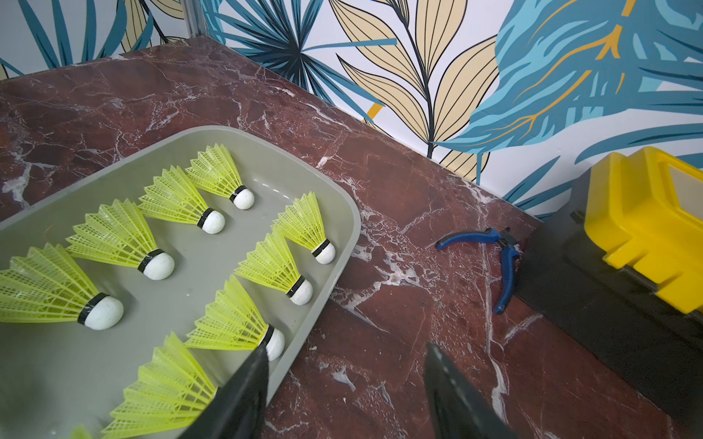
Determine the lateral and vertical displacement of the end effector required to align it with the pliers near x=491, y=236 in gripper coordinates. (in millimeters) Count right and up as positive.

[+222, -107]

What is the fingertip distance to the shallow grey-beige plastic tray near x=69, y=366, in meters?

0.268

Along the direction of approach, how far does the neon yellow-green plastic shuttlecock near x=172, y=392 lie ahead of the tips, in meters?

0.042

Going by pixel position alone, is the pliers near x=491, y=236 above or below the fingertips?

above

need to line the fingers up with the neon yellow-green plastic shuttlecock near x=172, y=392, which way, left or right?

left

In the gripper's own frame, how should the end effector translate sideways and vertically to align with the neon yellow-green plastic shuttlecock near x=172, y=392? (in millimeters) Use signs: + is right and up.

[-126, -97]

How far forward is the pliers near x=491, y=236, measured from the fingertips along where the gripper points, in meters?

0.264

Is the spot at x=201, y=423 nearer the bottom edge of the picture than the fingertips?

yes

